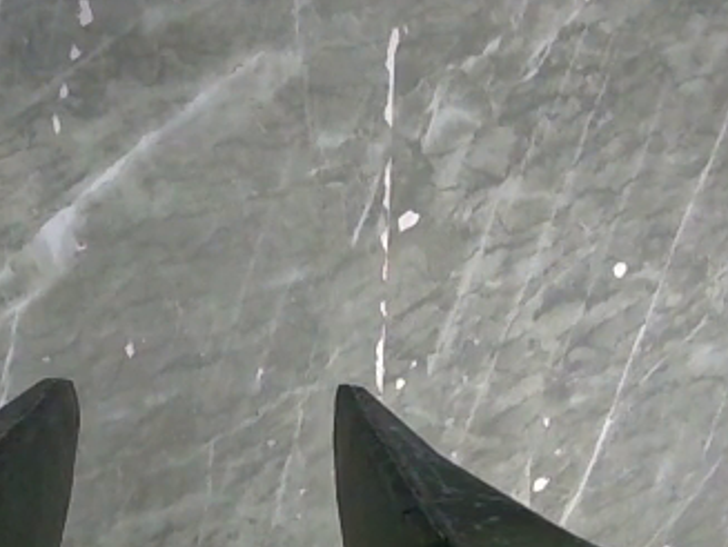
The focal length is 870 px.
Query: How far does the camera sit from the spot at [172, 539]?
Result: I'd estimate 28.2 centimetres.
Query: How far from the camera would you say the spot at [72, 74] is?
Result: Looks like 22.9 centimetres.
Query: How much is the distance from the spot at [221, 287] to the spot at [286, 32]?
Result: Just about 8.0 centimetres.
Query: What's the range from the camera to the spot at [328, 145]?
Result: Roughly 28.0 centimetres from the viewpoint.
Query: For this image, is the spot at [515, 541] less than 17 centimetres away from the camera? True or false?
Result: True
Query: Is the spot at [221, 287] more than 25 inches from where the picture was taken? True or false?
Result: False
